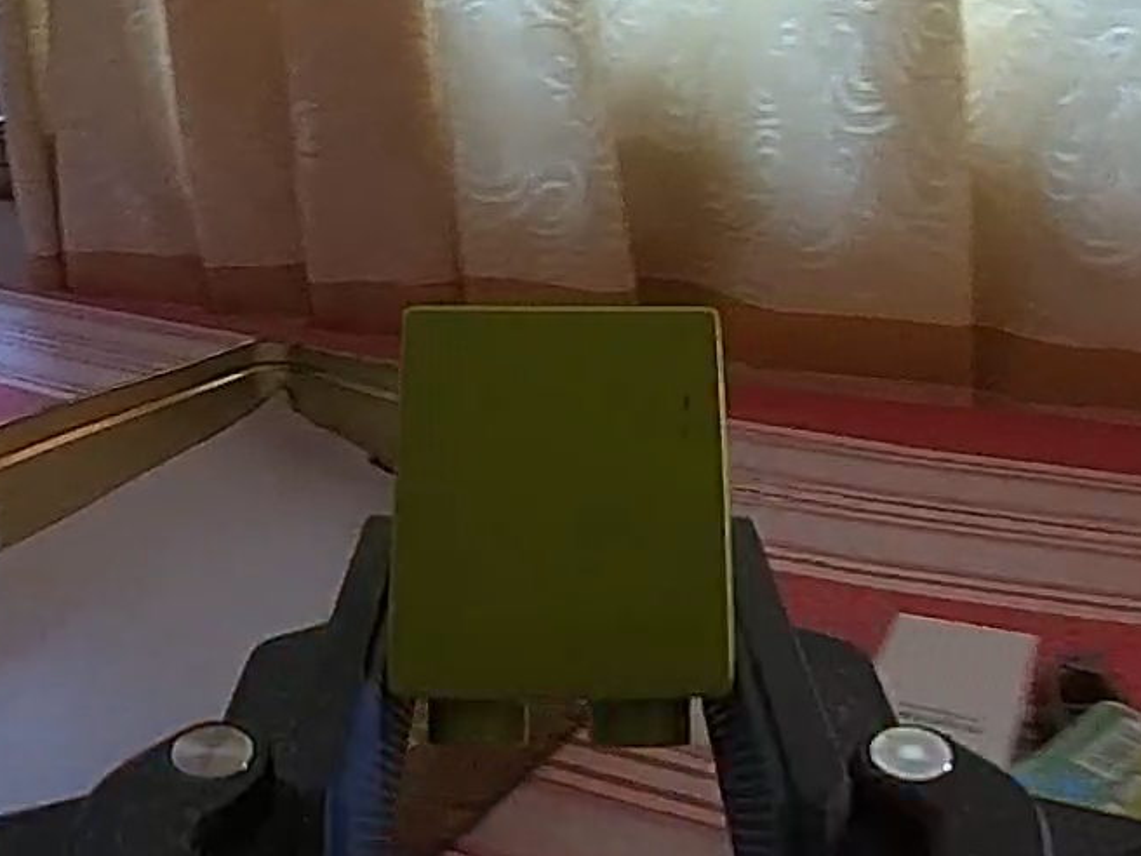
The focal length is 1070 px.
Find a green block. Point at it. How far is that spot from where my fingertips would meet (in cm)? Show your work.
Where the fingertips would meet: pixel (559, 568), depth ≈ 12.9 cm
Green block: pixel (560, 491), depth ≈ 9.6 cm
Forward = object depth - fingertip depth = 9.6 - 12.9 = -3.3 cm
Right of the fingertips ≈ 0.0 cm
Down from the fingertips ≈ -1.7 cm
Total distance = √(forward² + right² + down²) = √((-3.3)² + 0.0² + (-1.7)²) = 3.7 cm
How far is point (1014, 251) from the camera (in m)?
0.456
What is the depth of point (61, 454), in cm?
33.9
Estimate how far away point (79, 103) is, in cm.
60.3
